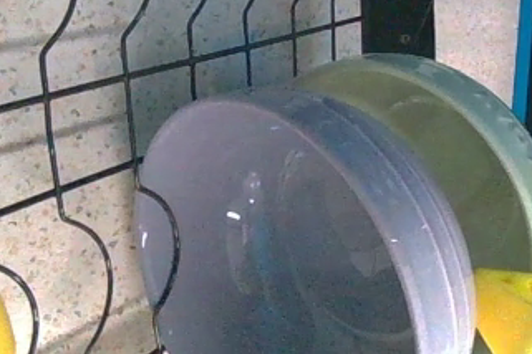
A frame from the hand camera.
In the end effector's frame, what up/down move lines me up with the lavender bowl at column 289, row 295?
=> Down: 144 mm.
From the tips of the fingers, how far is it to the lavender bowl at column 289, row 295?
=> 212 mm.
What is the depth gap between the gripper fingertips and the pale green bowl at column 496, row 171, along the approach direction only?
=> 153 mm.
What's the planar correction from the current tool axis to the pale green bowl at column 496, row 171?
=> Right: 67 mm and down: 74 mm.
